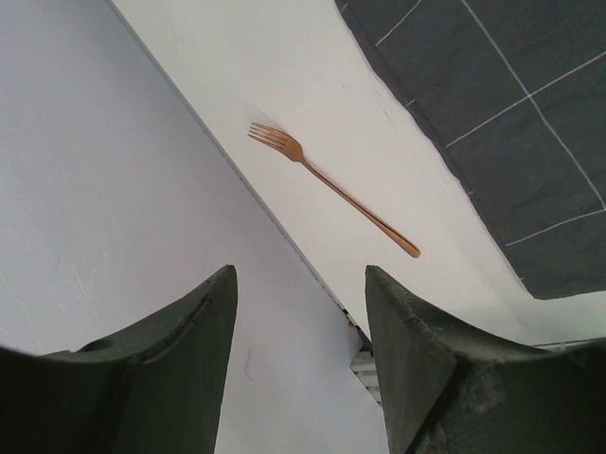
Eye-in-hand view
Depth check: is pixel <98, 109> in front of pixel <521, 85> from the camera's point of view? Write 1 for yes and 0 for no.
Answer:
0
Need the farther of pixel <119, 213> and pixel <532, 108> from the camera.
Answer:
pixel <119, 213>
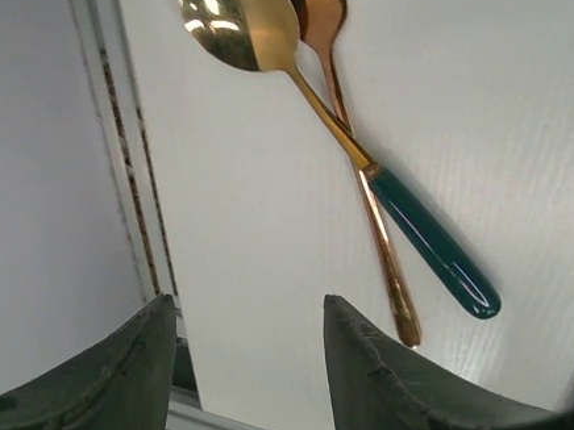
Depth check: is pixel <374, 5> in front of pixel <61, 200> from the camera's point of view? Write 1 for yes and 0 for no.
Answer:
1
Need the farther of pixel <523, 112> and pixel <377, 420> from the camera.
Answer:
pixel <523, 112>
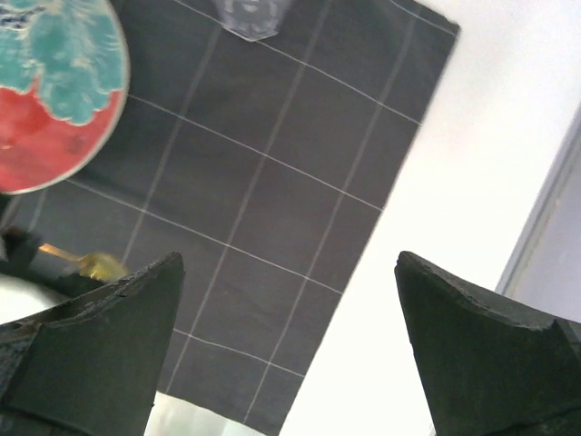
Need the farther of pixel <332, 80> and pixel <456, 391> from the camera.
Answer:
pixel <332, 80>
